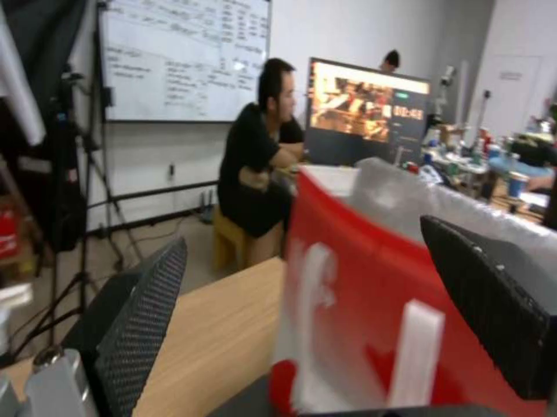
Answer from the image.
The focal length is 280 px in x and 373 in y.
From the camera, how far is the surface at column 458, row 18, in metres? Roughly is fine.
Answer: 5.11 metres
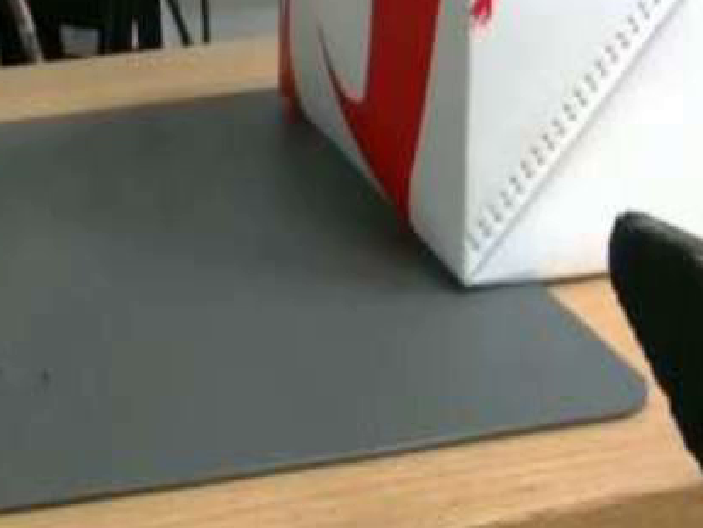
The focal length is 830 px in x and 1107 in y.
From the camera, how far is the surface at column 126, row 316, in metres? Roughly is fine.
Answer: 0.28 metres
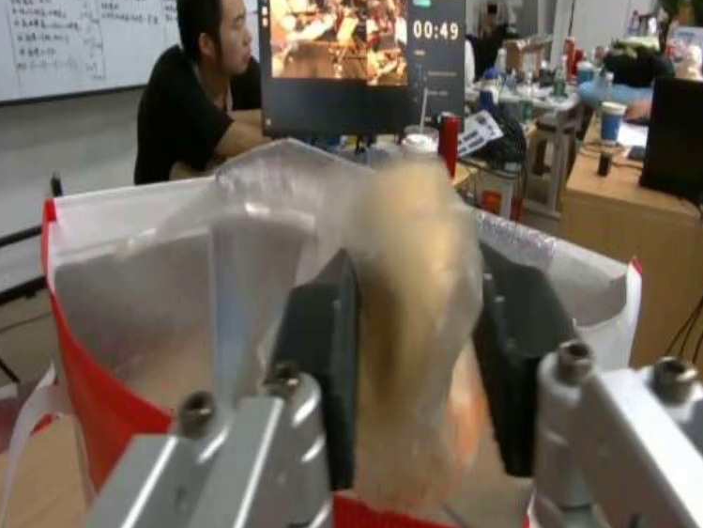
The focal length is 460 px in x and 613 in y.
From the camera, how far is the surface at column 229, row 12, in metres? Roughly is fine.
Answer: 1.45 metres
